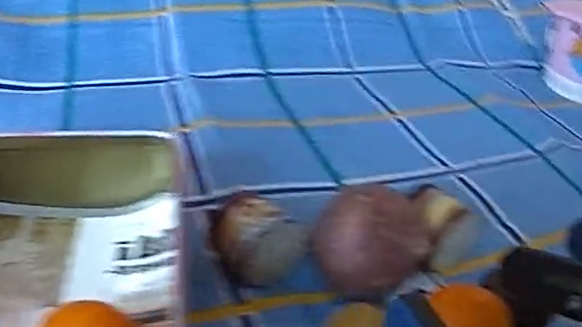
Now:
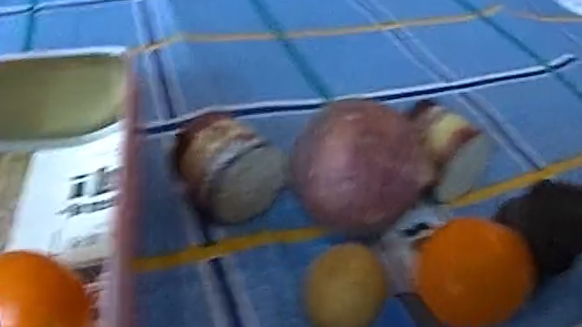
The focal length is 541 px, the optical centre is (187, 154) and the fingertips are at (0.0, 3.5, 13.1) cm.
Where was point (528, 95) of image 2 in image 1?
[517, 177]
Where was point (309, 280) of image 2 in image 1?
out of view
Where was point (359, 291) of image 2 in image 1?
out of view
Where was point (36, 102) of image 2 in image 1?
[82, 174]
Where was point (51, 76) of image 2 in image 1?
[98, 152]
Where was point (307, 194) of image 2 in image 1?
[325, 262]
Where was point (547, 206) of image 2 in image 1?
[525, 274]
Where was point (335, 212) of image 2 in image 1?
[348, 277]
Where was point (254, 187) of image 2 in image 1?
[281, 256]
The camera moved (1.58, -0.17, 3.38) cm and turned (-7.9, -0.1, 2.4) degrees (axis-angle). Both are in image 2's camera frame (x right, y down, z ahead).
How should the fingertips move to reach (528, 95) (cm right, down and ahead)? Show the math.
Match in image 1: (517, 177)
Lens distortion: too large to triangulate
Estimated depth: about 25.8 cm
Right of the camera: about 19.1 cm
Down from the camera: about -3.3 cm
Offset = (right, down, depth) - fingertips = (19.1, -3.3, 25.8) - (0.0, 3.5, 13.1) = (19.1, -6.8, 12.7) cm
Would closing now pinch that exact spot? no
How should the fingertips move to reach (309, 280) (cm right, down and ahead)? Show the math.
Match in image 1: out of view, so can't triangulate
Estimated depth: about 15.6 cm
Right of the camera: about 3.7 cm
Down from the camera: about 3.8 cm
Offset = (right, down, depth) - fingertips = (3.7, 3.8, 15.6) - (0.0, 3.5, 13.1) = (3.7, 0.3, 2.5) cm
Would closing now pinch that exact spot? no
